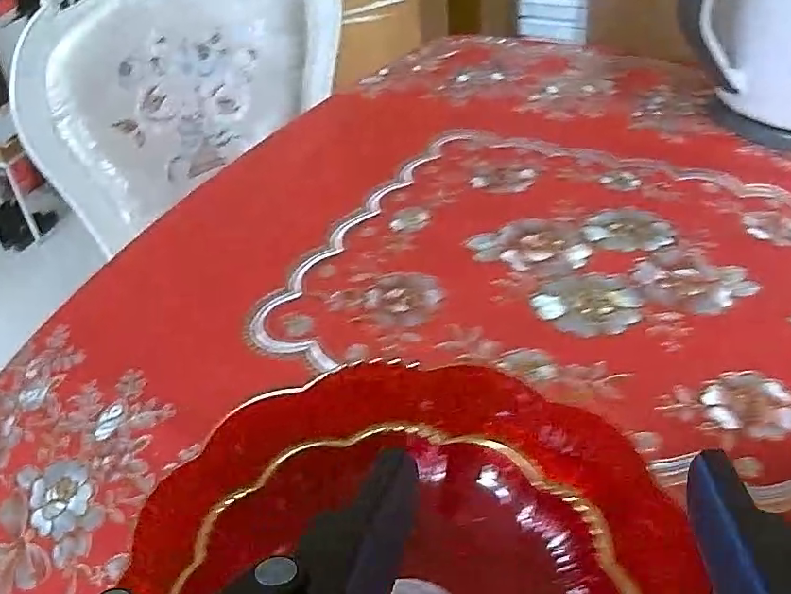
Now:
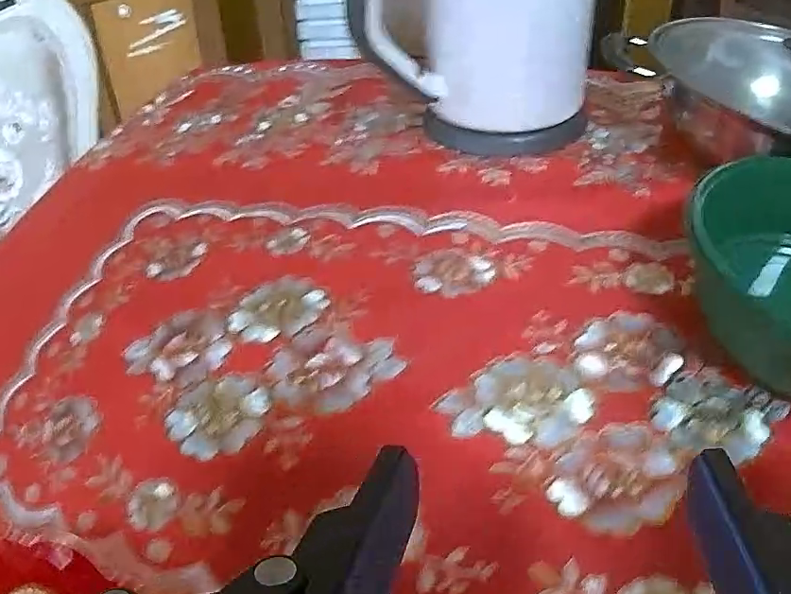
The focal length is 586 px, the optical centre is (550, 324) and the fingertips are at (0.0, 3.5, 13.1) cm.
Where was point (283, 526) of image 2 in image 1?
[675, 397]
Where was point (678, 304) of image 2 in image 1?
out of view
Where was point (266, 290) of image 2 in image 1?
[612, 215]
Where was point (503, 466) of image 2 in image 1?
out of view
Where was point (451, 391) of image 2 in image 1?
out of view
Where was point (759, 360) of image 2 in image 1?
out of view
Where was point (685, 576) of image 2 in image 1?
out of view
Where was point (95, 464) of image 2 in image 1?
[447, 332]
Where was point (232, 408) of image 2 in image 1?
[603, 299]
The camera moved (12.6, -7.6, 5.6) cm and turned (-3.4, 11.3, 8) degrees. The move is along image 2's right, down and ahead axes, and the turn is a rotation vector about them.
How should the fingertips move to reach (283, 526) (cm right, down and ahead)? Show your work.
Same point in image 1: (675, 397)
Lens distortion: too large to triangulate
Depth by eye ≈ 22.7 cm
Right of the camera ≈ -11.8 cm
Down from the camera ≈ 8.9 cm
From the fingertips = (right, down, depth) - fingertips = (-11.8, 8.9, 22.7) - (0.0, 3.5, 13.1) = (-11.8, 5.4, 9.6) cm
Is that point where the fingertips would close? no
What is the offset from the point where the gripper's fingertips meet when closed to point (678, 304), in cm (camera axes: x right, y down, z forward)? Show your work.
Same point in image 1: out of view, so can't triangulate
Depth by eye ≈ 33.8 cm
Right of the camera = (x - centre x) × depth / focal length = (678 - 550) × 33.8 / 586 = 7.4 cm
Down from the camera = (y - centre y) × depth / focal length = (304 - 324) × 33.8 / 586 = -1.2 cm
From the fingertips = (right, down, depth) - fingertips = (7.4, -1.2, 33.8) - (0.0, 3.5, 13.1) = (7.4, -4.7, 20.7) cm
Is that point where the fingertips would close? no
